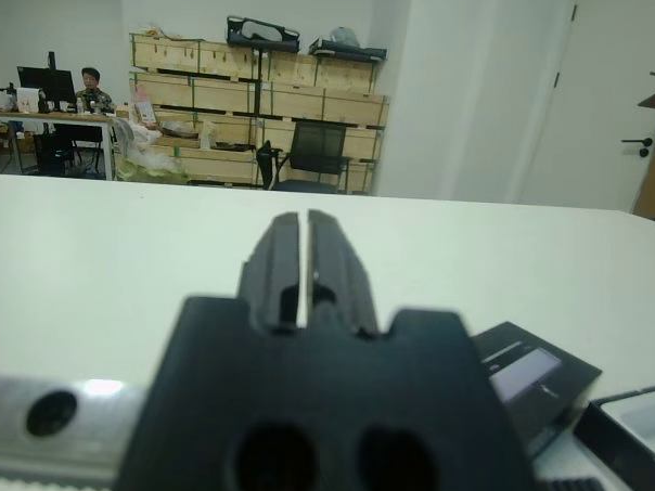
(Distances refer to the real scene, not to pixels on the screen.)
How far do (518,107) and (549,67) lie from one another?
0.338 m

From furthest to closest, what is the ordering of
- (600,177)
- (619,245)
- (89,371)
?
(600,177)
(619,245)
(89,371)

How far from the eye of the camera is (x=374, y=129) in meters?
2.779

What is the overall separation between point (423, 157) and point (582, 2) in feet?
4.777

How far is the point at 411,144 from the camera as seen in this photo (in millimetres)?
2651

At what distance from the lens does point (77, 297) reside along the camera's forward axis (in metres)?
0.218

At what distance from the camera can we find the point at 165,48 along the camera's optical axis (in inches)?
97.53

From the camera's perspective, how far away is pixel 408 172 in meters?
2.732

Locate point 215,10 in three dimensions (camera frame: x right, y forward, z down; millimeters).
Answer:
(-948, 2621, -1995)

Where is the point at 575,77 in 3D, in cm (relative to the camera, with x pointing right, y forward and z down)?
(175.7, 237.5, -119.6)

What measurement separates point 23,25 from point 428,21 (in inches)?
139.90

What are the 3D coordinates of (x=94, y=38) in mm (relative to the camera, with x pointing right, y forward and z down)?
(-2143, 2748, -1918)

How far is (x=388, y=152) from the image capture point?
266.3 centimetres

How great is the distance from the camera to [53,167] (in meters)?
2.778

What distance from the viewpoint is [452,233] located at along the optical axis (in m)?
0.483

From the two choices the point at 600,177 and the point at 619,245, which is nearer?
the point at 619,245

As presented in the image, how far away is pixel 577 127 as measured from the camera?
236.3 cm

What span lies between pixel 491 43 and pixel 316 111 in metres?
1.369

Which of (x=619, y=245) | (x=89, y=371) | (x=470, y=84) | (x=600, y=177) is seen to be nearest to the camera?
(x=89, y=371)

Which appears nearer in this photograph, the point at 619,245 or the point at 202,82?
the point at 619,245

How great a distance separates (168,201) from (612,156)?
2.700m

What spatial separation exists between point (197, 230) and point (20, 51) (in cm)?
400.4

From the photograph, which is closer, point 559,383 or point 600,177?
point 559,383
